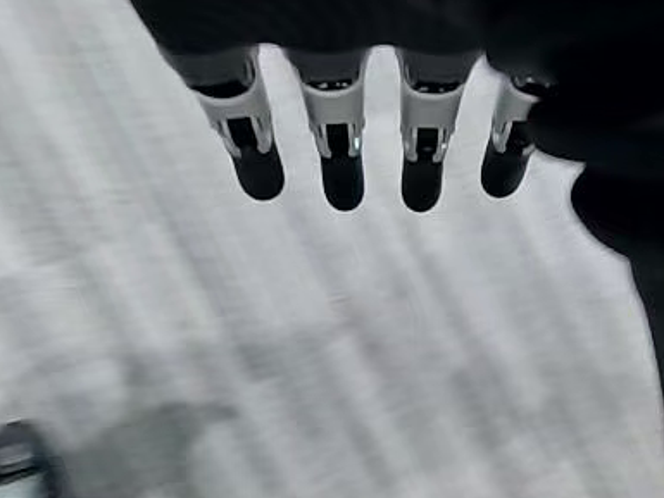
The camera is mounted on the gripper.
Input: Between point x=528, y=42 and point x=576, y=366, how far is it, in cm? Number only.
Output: 85.9
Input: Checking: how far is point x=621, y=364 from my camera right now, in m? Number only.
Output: 0.848
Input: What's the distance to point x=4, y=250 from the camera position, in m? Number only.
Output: 0.607
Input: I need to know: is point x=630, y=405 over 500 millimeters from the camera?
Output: Yes.
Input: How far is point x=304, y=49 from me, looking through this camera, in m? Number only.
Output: 0.112
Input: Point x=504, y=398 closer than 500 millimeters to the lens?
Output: No.
